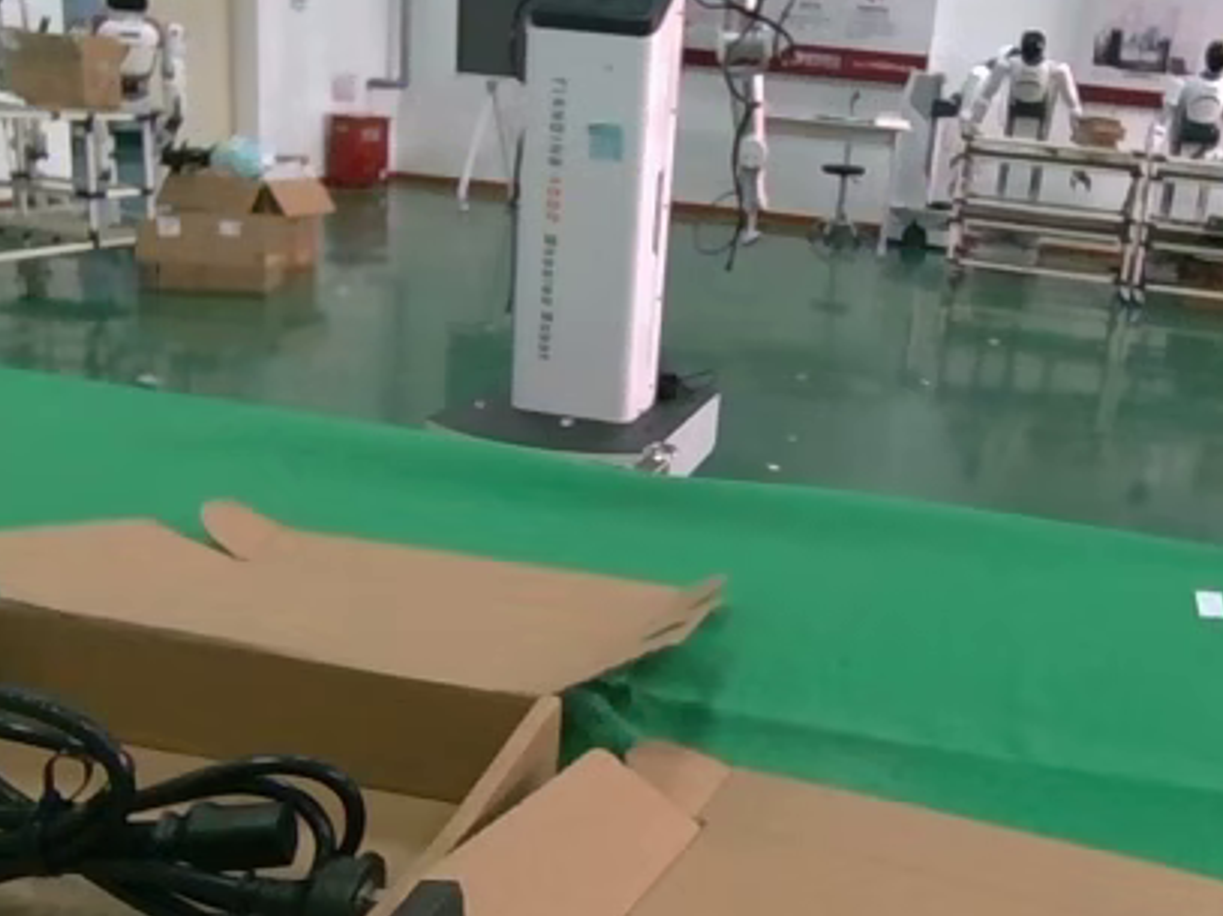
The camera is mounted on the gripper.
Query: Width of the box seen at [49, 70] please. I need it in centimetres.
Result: 30.1 centimetres
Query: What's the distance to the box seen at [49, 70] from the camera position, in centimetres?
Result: 478.7 centimetres
